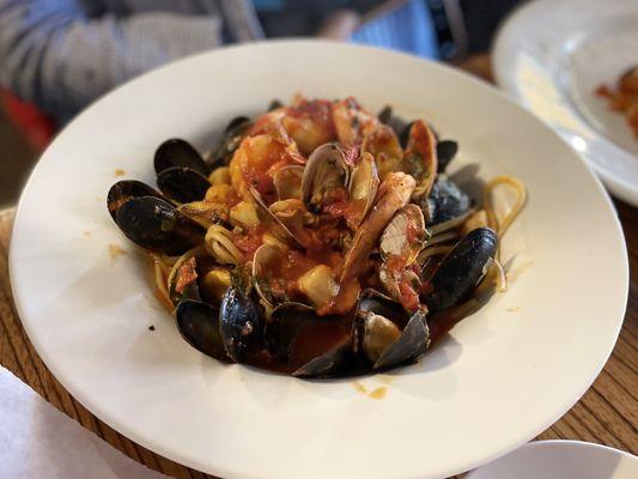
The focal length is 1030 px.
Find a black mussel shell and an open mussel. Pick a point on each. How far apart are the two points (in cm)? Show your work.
Black mussel shell: pixel (311, 343), depth ≈ 50.3 cm
Open mussel: pixel (158, 225), depth ≈ 52.9 cm
Difference across the image ≈ 9.8 cm
Depth difference = 52.9 - 50.3 = 2.6 cm
Distance = √(difference across the image² + depth difference²) = √(9.8² + 2.6²) = 10.1 cm
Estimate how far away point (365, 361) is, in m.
0.495
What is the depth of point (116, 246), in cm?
53.3
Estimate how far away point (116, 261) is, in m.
0.524
